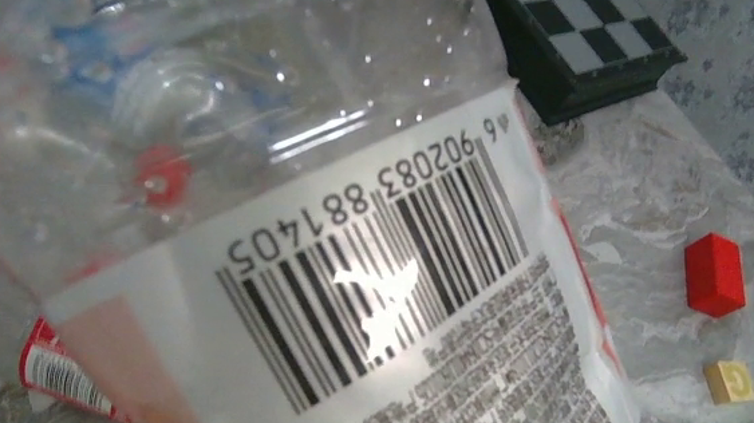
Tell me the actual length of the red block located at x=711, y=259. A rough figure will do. Approximately 7 centimeters
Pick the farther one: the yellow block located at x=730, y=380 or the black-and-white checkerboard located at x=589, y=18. The black-and-white checkerboard
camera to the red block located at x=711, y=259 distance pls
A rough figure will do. Approximately 42 centimeters
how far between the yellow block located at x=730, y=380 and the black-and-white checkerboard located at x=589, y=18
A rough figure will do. Approximately 34 centimeters
